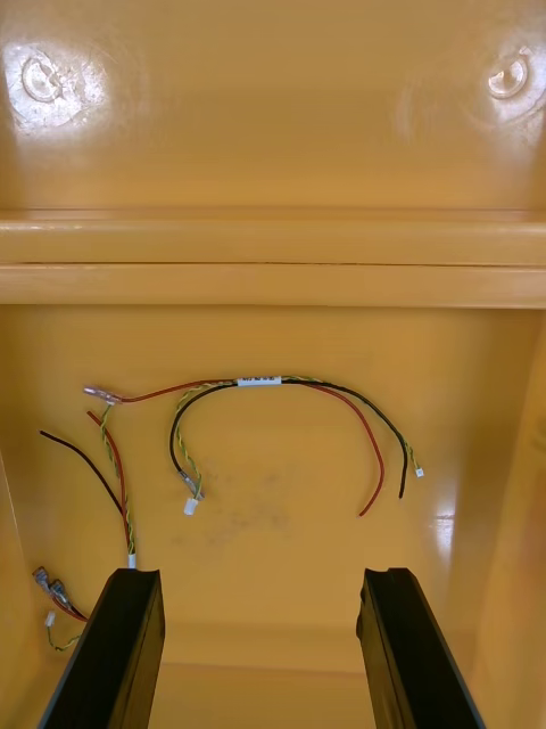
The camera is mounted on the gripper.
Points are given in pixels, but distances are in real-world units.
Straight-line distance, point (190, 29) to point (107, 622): nine inches.
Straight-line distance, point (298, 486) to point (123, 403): four inches.
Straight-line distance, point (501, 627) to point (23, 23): sixteen inches.
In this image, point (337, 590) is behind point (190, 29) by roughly four inches.
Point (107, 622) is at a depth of four inches.
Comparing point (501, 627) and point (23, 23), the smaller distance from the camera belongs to point (23, 23).
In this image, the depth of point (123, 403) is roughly ten inches.
